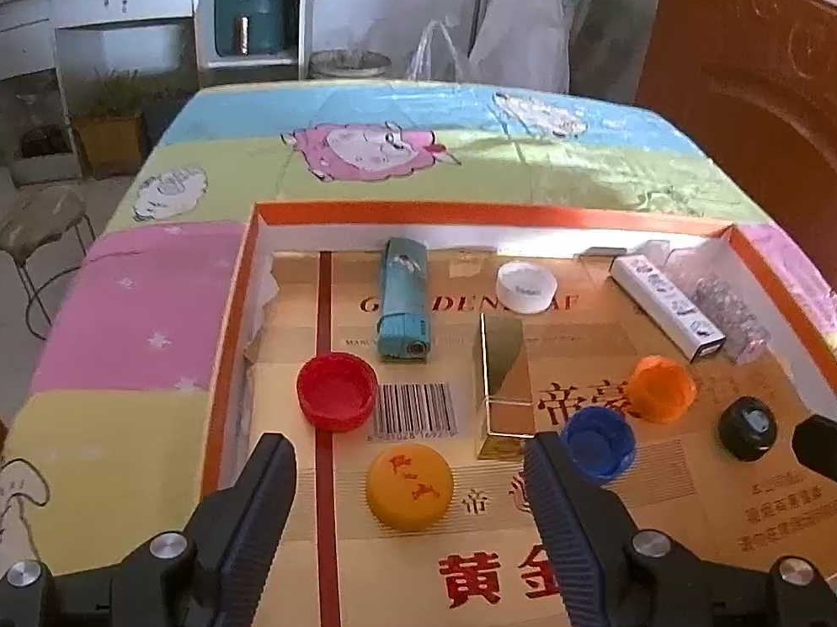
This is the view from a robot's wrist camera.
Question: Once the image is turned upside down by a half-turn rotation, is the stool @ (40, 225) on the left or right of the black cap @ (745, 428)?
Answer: right

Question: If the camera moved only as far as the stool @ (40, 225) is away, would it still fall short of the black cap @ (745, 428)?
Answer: no

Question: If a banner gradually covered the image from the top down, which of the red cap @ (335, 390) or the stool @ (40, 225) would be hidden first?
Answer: the stool

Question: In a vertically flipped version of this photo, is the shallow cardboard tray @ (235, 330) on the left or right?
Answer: left

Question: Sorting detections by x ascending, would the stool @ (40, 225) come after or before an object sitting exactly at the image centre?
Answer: before

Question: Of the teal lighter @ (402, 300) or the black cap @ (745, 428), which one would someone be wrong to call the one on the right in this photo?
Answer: the teal lighter

